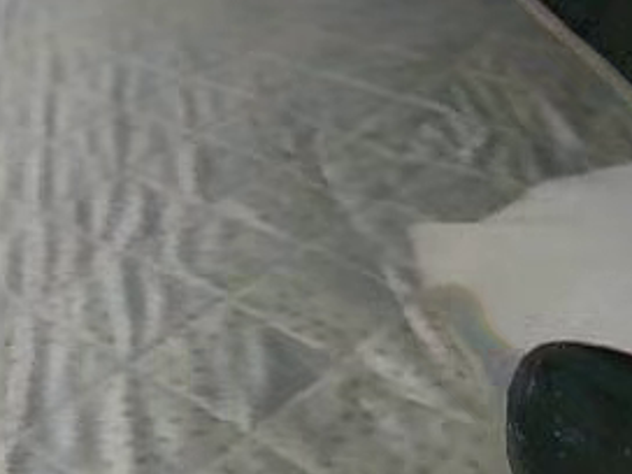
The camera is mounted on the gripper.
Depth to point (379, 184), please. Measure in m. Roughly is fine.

Approximately 0.81 m.

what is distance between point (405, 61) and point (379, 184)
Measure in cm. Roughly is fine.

About 25 cm apart.

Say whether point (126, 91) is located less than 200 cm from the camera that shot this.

Yes.

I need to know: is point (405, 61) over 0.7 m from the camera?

Yes.

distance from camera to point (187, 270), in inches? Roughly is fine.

Close to 27 in.

